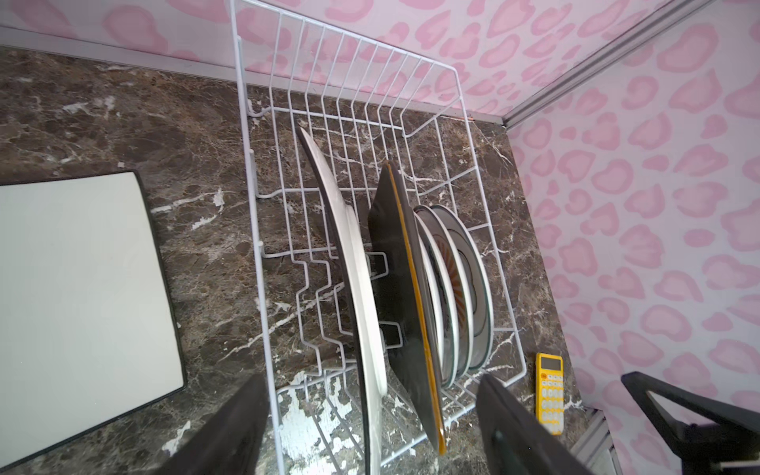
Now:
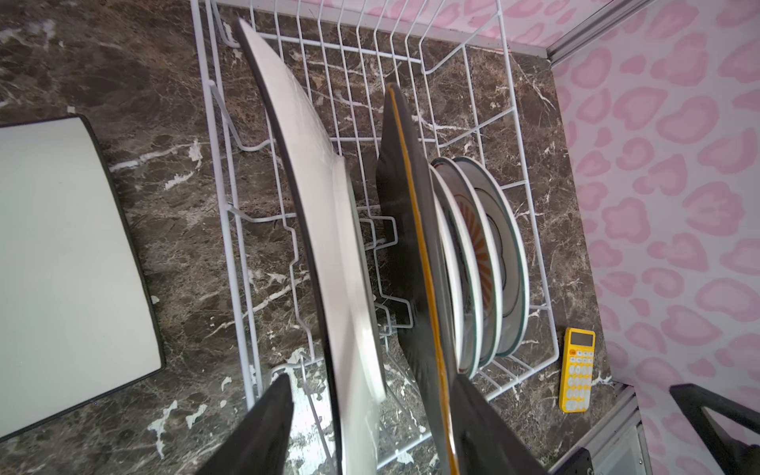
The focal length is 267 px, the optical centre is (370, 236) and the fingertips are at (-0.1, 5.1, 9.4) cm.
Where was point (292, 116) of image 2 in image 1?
[327, 180]
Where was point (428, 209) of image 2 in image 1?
[415, 245]
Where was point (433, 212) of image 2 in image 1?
[418, 247]
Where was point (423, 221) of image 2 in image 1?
[412, 253]
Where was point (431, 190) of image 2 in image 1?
[416, 231]
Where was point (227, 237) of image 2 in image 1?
[258, 268]
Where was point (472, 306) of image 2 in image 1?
[450, 322]
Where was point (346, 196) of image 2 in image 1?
[359, 235]
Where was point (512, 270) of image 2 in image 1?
[480, 297]
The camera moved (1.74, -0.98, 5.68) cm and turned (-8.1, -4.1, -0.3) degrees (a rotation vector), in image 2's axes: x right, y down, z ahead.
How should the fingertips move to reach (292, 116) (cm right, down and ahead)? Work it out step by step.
Match in image 1: (327, 180)
Lens distortion: small
Without the rotation = (327, 180) rotated by (8.1, 4.1, 0.3) degrees = (345, 140)
Shift in x = 345 − 292 = 53 px
Pixels from centre = 345 − 370 = -25 px
Depth = (focal length × move right − pixels from centre × move ahead) ÷ shift = (267 × 1.74 − (-25) × 5.68) ÷ 53 = (464.58 − (-142)) ÷ 53 = 606.58 ÷ 53 = 11.4 cm
Right of the camera ≈ -3.3 cm
Down from the camera ≈ -4.9 cm
From the fingertips = (right, down, depth) − fingertips = (-3.3, -4.9, 11.4) − (-0.1, 5.1, 9.4) = (-3.2, -10.0, 2.0) cm
Between the fingers? no
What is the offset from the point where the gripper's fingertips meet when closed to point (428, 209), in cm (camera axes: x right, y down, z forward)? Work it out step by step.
Match in image 1: (415, 245)
Lens distortion: small
Without the rotation = (415, 245) rotated by (8.1, 4.1, 0.3) degrees = (435, 207)
Shift in x = 435 − 428 = 7 px, too small to triangulate
Estimated depth ≈ 12.7 cm
Right of the camera = (x − centre x) × depth ÷ focal length = (428 − 370) × 12.7 ÷ 267 = 2.8 cm
Down from the camera = (y − centre y) × depth ÷ focal length = (209 − 236) × 12.7 ÷ 267 = -1.3 cm
From the fingertips = (right, down, depth) − fingertips = (2.8, -1.3, 12.7) − (-0.1, 5.1, 9.4) = (2.9, -6.4, 3.3) cm
Between the fingers? no
